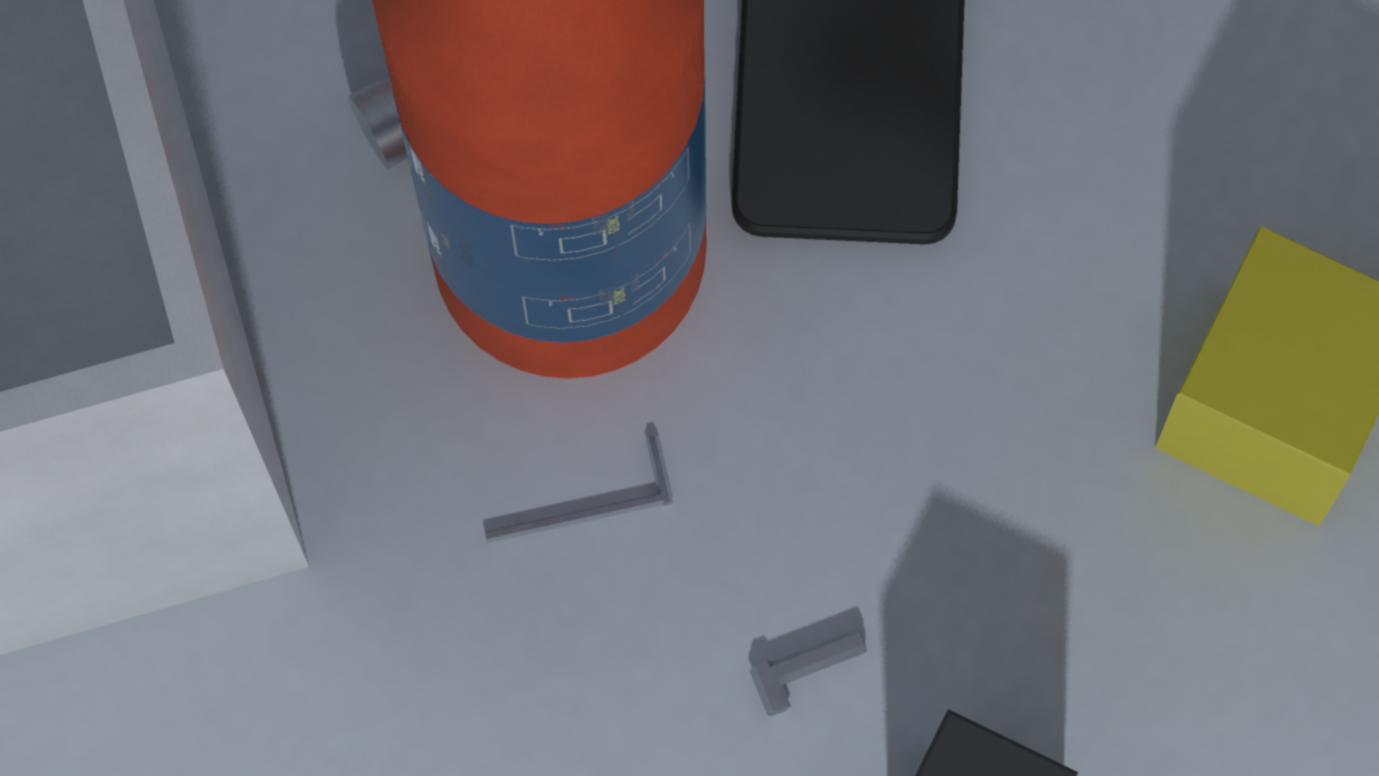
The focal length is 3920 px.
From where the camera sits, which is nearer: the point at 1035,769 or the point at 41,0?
the point at 1035,769

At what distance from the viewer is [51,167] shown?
1261 millimetres

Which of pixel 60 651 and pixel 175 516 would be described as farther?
pixel 60 651

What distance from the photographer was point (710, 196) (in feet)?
4.132

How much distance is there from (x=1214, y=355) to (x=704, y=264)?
0.172m

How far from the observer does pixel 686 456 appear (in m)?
1.236

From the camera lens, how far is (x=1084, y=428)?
4.059ft

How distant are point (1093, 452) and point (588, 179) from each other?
0.243 m

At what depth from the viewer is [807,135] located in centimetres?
125.6

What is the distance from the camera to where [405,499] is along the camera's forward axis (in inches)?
48.52

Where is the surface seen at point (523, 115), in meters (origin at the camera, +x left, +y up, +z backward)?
(0.043, 0.071, -1.016)

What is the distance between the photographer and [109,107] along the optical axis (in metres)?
1.266

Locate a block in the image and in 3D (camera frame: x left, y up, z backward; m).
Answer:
(1283, 379), at (-0.178, 0.003, -1.176)

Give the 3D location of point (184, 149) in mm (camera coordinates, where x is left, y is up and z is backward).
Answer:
(152, 72, -1180)

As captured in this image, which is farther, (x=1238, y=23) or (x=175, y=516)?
(x=1238, y=23)

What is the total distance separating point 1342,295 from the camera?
3.881 ft

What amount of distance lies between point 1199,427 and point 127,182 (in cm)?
35.1

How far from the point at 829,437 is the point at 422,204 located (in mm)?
163
